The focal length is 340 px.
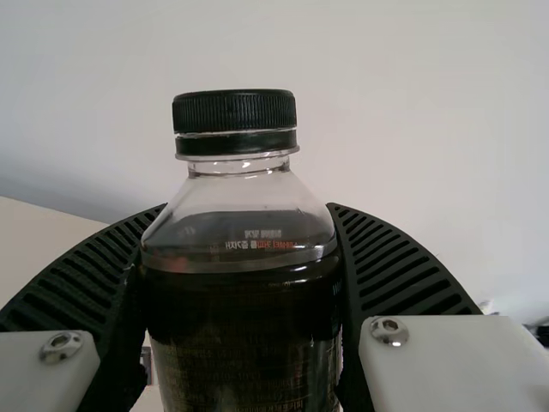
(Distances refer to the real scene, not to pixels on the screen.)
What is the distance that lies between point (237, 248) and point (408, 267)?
46mm

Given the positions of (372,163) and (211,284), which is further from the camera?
(372,163)

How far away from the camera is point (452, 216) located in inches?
31.56

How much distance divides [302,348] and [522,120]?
2.349 ft

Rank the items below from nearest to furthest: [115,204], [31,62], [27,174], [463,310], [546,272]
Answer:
[463,310], [31,62], [27,174], [115,204], [546,272]

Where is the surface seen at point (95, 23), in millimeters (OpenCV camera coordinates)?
(-201, -199, 372)

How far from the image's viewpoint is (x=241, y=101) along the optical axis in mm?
90

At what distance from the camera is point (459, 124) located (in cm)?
59.1

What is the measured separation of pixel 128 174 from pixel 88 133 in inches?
3.60

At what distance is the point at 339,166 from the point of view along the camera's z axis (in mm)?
620

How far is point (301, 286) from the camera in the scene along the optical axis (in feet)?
0.276

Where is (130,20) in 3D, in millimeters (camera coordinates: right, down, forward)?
(-164, -206, 378)

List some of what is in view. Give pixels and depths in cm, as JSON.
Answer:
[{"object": "bottle", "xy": [242, 300], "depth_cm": 8.2}]

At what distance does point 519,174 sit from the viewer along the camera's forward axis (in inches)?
28.20

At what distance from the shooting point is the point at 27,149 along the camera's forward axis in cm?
46.1

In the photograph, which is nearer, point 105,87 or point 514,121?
point 105,87

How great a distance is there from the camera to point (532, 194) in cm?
77.8

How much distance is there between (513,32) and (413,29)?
173 millimetres
